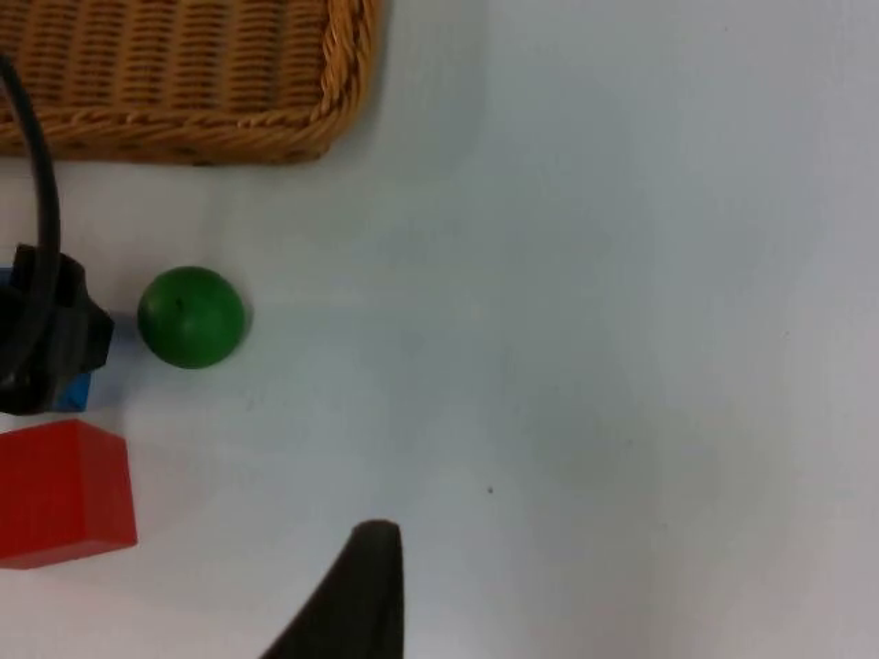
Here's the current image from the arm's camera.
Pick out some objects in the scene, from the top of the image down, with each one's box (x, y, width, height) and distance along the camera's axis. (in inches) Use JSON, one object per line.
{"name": "brown wicker basket", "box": [0, 0, 379, 163], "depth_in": 16.3}
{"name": "green ball", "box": [137, 266, 109, 103], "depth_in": 13.8}
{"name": "red cube", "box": [0, 420, 137, 150], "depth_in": 12.5}

